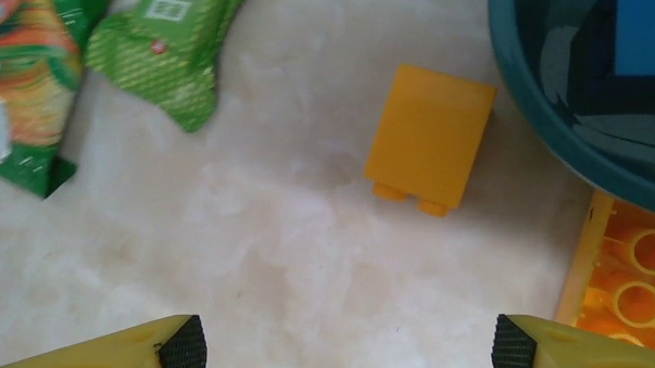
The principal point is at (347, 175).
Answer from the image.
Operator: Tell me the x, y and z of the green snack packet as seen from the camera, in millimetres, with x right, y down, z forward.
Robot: (-69, -64, 173)
